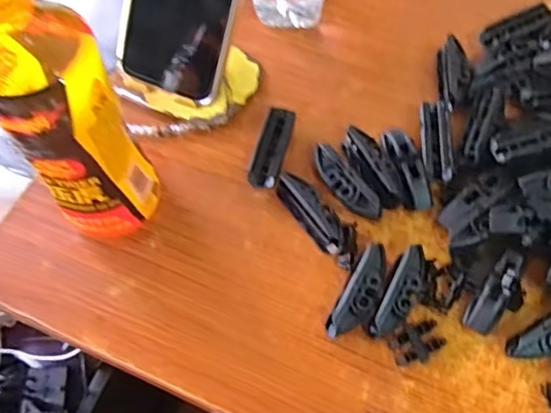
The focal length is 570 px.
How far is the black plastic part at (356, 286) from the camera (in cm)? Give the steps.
Opposite edges: (382, 246), (334, 339)
True size ≈ 7.0 cm
Size in the image = √((382 - 334)² + (339 - 246)²) = 105 px
Depth = focal length · true size / size in the image = 570 · 7.0 / 105 = 38.0 cm
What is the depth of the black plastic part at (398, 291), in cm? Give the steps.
Opposite edges: (420, 246), (379, 338)
True size ≈ 6.8 cm
Size in the image = √((420 - 379)² + (338 - 246)²) = 101 px
Depth = focal length · true size / size in the image = 570 · 6.8 / 101 = 38.4 cm
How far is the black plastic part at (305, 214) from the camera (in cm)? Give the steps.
Opposite edges: (280, 175), (344, 252)
True size ≈ 7.1 cm
Size in the image = √((344 - 280)² + (252 - 175)²) = 100 px
Depth = focal length · true size / size in the image = 570 · 7.1 / 100 = 40.5 cm
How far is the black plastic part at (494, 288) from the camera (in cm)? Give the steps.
Opposite edges: (522, 254), (469, 330)
True size ≈ 6.1 cm
Size in the image = √((522 - 469)² + (330 - 254)²) = 93 px
Depth = focal length · true size / size in the image = 570 · 6.1 / 93 = 37.4 cm
